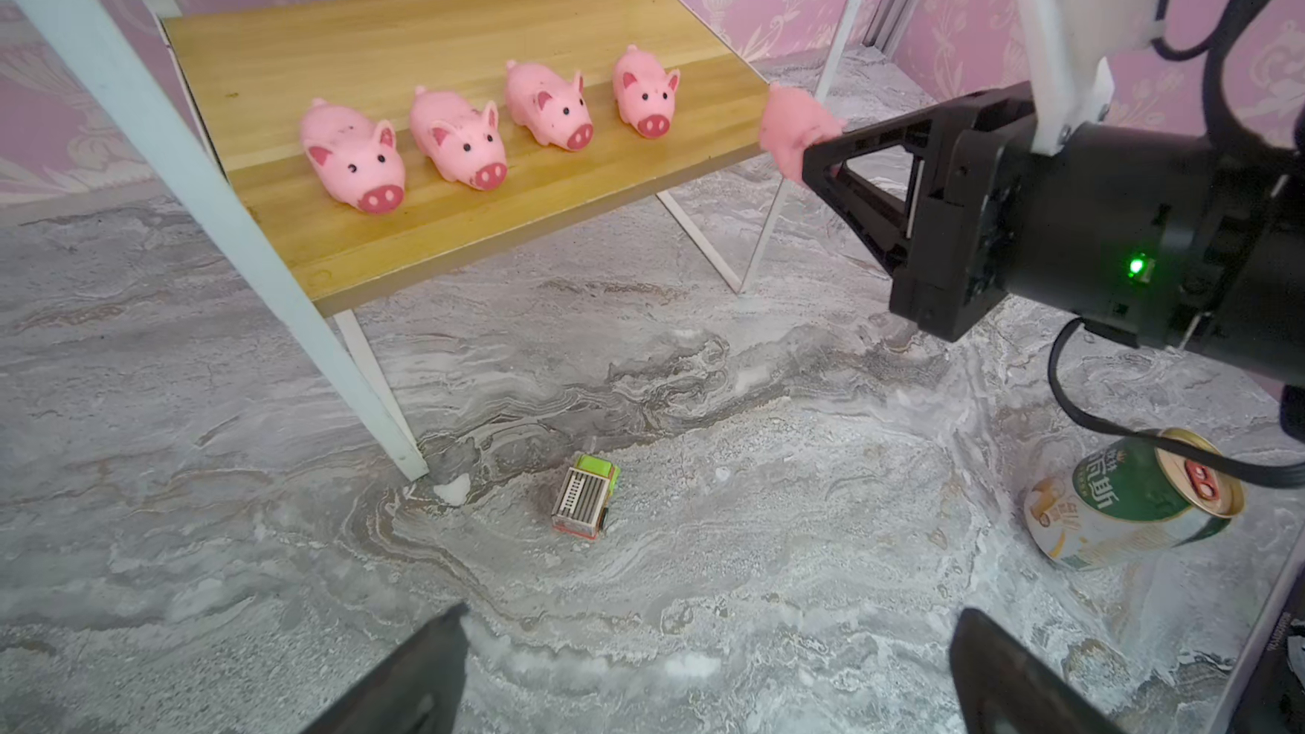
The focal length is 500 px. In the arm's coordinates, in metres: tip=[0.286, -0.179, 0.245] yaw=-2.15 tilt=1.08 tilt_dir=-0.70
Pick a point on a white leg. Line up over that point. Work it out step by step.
White leg: pixel (126, 91)
Where the gripper would land: (621, 690)
Error right in the image ≈ -0.143 m
Error up in the image ≈ 0.102 m
Image right, in the arm's axes = (cos(yaw), sin(yaw)) = (cos(-2.15), sin(-2.15)) = (-0.547, -0.837)
Image up, in the arm's axes = (-sin(yaw), cos(yaw)) = (0.837, -0.547)
Move = error right × image right + error up × image up = -0.143 × (-0.547, -0.837) + 0.102 × (0.837, -0.547) = (0.164, 0.064) m
New position = tip + move = (0.286, -0.179) + (0.164, 0.064) = (0.450, -0.115) m
Distance to move = √(0.164² + 0.064²) = 0.176 m
Lined up before the move (within 0.02 m)? 0.176 ≥ 0.02, so no
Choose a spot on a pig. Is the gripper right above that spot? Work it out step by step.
Pig: pixel (349, 146)
Where the gripper would land: (621, 690)
Error right in the image ≈ -0.138 m
Error up in the image ≈ 0.165 m
Image right, in the arm's axes = (cos(yaw), sin(yaw)) = (cos(-2.15), sin(-2.15)) = (-0.547, -0.837)
Image up, in the arm's axes = (-sin(yaw), cos(yaw)) = (0.837, -0.547)
Move = error right × image right + error up × image up = -0.138 × (-0.547, -0.837) + 0.165 × (0.837, -0.547) = (0.214, 0.025) m
New position = tip + move = (0.286, -0.179) + (0.214, 0.025) = (0.500, -0.154) m
Distance to move = √(0.214² + 0.025²) = 0.215 m
Lined up (within 0.02 m)? 0.215 ≥ 0.02, so no
